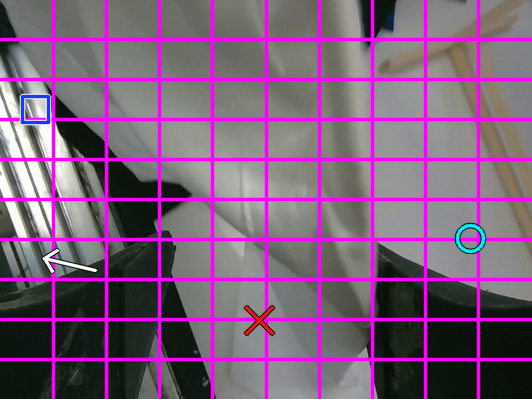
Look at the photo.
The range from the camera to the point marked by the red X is 15.2 inches.
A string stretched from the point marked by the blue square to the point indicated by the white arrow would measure 6.1 inches.
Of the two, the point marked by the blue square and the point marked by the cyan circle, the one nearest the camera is the point marked by the blue square.
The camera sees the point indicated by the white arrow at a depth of 12.9 inches.
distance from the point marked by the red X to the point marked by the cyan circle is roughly 13.3 inches
